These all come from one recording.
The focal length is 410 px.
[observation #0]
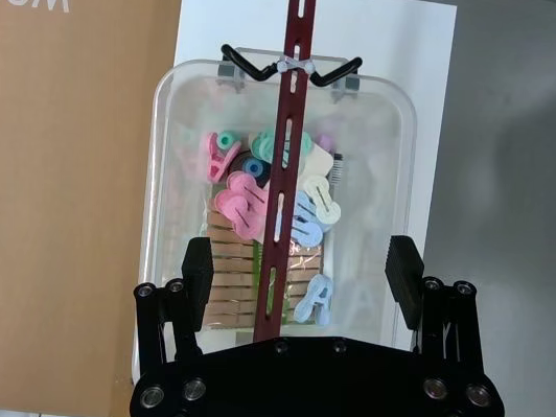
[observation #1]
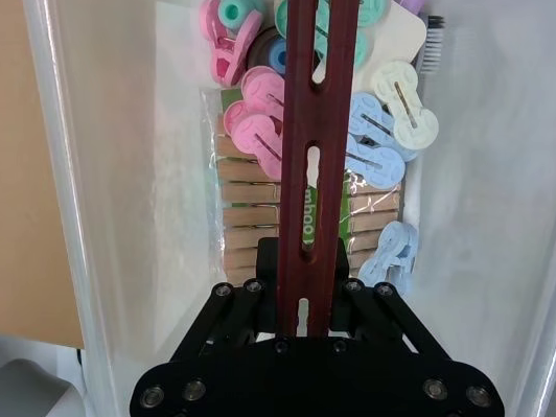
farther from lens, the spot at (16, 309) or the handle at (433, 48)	The spot at (16, 309)
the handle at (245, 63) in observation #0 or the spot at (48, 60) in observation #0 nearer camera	The handle at (245, 63) in observation #0
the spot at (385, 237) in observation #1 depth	29.3 cm
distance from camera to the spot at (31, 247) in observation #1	38.8 cm
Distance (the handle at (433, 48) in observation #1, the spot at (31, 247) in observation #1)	38.5 cm
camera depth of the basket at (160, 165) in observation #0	30.2 cm
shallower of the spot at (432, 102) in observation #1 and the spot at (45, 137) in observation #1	The spot at (432, 102) in observation #1
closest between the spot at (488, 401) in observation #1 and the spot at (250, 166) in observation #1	The spot at (488, 401) in observation #1
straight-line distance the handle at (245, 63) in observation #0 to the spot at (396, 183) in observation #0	14.1 cm
